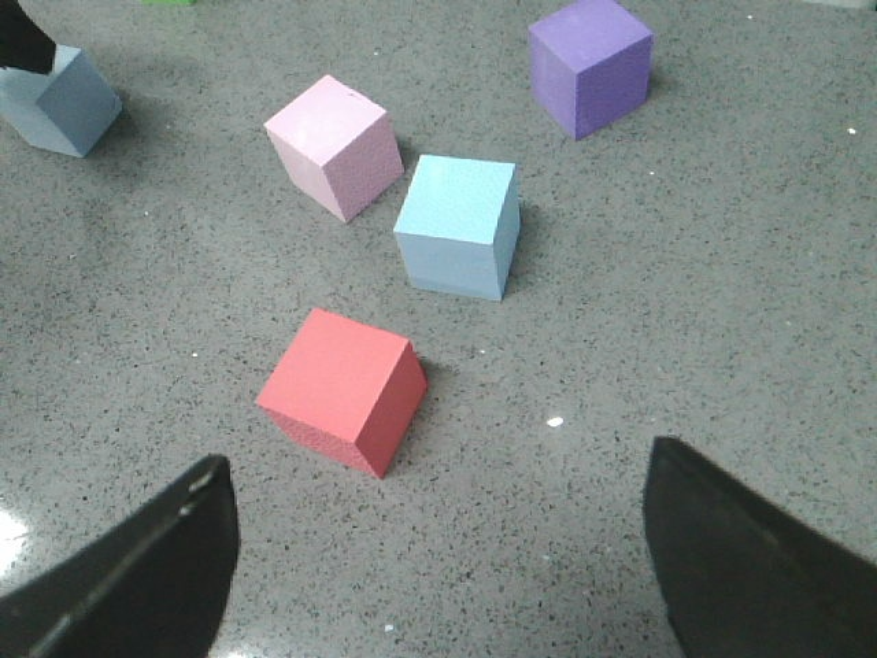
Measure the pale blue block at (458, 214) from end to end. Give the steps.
Real span: about 8.3 cm
Edge pixels: (447, 292), (467, 159)
Apparent span = sqrt((467 - 447)^2 + (292 - 159)^2) = 134 px
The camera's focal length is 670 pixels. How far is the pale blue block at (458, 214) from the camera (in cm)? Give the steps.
Distance from the camera = focal length * real span / apparent span = 670 * 8.3 / 134 = 41.5 cm
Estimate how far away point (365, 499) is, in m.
0.375
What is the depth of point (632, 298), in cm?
41.3
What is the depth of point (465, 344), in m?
0.414
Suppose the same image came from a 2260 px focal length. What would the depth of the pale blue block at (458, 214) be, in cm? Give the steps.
Distance from the camera = focal length * real span / apparent span = 2260 * 8.3 / 134 = 140.0 cm
